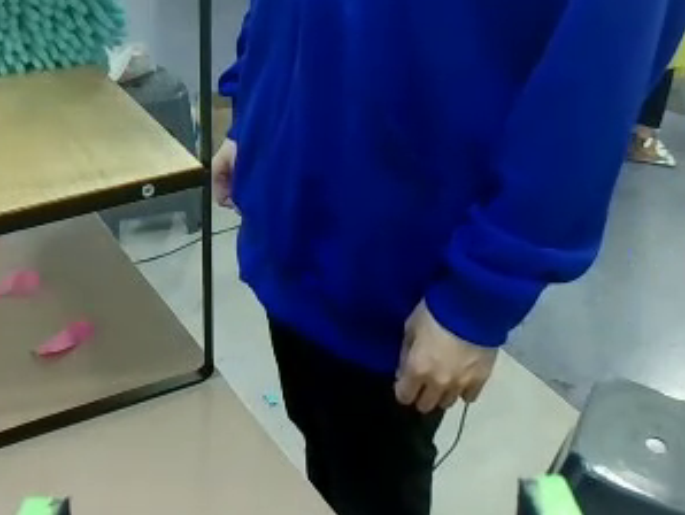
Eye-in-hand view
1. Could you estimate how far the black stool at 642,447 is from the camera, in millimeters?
1160 mm
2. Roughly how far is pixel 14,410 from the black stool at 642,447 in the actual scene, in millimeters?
946 mm
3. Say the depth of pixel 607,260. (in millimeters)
2274 mm
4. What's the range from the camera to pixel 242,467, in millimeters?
492 mm
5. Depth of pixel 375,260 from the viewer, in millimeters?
681 mm
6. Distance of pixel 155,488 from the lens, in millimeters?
471 mm
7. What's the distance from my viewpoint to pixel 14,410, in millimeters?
509 mm
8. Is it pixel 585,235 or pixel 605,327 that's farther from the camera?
Pixel 605,327
